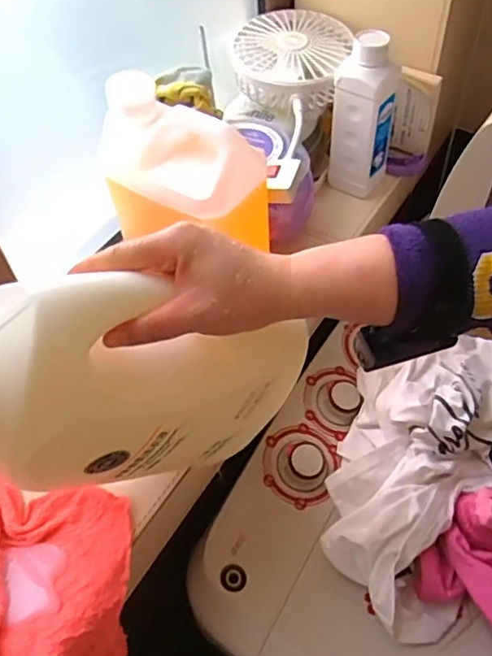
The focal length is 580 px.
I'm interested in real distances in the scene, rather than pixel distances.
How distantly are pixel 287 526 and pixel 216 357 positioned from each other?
0.300 meters

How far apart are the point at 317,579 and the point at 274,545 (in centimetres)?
5.4

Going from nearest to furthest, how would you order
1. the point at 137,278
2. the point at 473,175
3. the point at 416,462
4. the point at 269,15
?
the point at 137,278, the point at 473,175, the point at 416,462, the point at 269,15

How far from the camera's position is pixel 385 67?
64.8 centimetres

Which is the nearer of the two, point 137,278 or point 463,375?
point 137,278

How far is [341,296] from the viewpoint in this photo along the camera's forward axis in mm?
368

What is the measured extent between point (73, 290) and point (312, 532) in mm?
409

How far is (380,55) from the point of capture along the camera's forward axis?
2.082 feet

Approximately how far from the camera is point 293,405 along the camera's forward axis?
686 mm

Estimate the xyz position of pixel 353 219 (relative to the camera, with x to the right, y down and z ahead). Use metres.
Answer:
(0.145, -0.146, 0.778)

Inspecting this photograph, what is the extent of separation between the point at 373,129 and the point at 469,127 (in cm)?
38.8

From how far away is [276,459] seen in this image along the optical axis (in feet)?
2.157

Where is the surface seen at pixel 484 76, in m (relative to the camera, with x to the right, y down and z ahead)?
(0.371, -0.392, 0.894)

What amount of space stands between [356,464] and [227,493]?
0.499 ft

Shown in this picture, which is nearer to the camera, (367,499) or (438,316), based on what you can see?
(438,316)

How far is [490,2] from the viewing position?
773 millimetres

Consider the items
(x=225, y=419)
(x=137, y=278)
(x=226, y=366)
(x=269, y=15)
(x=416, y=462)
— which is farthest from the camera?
(x=269, y=15)

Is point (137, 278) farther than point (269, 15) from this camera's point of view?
No

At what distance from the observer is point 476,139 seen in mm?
504

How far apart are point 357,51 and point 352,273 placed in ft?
1.301

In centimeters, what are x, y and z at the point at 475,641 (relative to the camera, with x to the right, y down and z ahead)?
(22.3, 30.5, 56.6)

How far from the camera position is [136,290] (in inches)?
13.95

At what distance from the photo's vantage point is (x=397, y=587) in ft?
1.857
